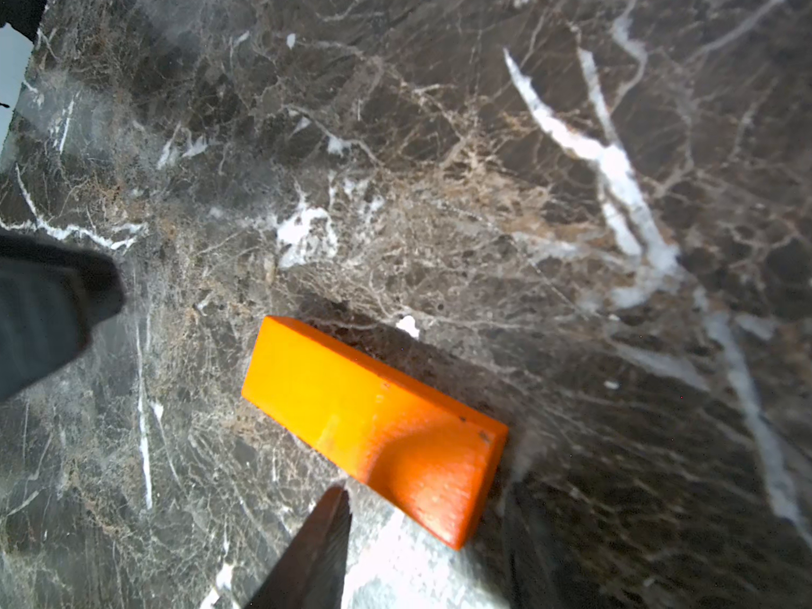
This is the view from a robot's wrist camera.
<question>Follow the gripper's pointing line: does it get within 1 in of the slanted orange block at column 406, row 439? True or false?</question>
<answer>true</answer>
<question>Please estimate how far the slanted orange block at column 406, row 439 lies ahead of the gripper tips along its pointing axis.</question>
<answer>around 0.8 cm</answer>
